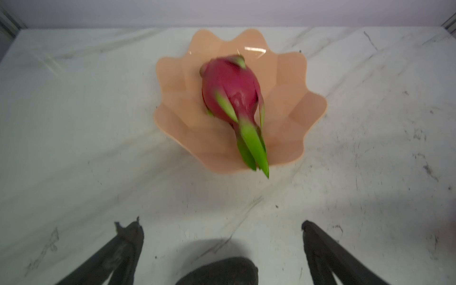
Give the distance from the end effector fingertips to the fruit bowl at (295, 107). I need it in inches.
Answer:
8.9
